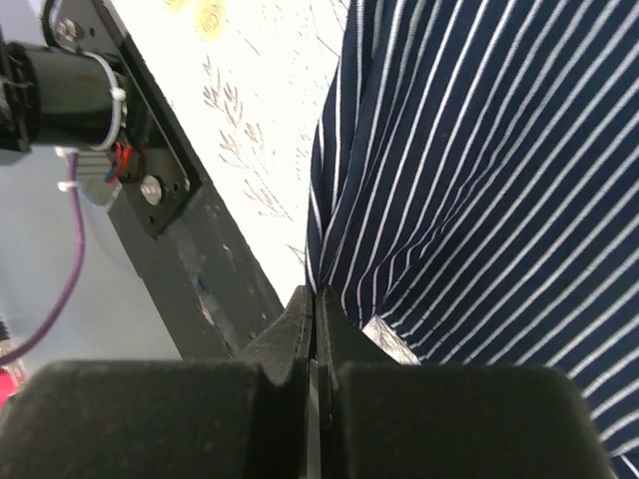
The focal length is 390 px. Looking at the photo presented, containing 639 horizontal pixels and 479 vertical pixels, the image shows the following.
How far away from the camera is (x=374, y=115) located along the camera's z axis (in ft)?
0.470

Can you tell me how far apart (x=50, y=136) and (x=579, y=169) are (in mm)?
284

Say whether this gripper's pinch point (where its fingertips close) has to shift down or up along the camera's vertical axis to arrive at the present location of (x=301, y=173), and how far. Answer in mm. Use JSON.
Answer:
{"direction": "up", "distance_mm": 56}

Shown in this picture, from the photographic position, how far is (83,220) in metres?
0.357

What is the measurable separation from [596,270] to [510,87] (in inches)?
2.80

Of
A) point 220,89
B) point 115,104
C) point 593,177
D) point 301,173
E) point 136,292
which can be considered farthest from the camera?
point 136,292

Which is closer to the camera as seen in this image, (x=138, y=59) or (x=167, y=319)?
(x=138, y=59)

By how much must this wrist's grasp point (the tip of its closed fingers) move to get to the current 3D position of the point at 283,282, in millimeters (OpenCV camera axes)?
(-19, 3, 74)

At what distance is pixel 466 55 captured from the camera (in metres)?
0.134

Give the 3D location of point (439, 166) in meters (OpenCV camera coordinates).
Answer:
(0.045, -0.029, 0.146)

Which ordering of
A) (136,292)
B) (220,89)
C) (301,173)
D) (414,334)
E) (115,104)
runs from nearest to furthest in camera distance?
(414,334)
(301,173)
(220,89)
(115,104)
(136,292)

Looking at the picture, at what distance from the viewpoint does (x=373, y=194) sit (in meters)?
0.151

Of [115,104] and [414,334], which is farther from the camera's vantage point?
[115,104]

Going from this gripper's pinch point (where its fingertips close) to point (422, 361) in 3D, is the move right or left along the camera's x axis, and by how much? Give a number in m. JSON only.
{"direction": "right", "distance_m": 0.048}

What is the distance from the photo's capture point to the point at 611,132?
12.7cm

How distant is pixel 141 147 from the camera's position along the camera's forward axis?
10.76 inches

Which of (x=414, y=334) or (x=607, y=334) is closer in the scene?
(x=607, y=334)

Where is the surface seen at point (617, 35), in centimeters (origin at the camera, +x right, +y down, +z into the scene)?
(9.3, -6.5, 12.2)

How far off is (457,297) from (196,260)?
17.7cm

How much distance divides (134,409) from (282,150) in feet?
0.610

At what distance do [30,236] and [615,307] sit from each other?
53.0cm

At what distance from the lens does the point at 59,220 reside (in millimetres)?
386

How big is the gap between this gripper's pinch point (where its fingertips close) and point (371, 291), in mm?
30

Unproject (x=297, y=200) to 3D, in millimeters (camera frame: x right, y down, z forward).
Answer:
(-12, -23, 207)

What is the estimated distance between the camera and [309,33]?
185 mm

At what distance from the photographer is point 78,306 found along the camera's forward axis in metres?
0.397

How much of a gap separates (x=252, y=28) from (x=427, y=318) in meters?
0.171
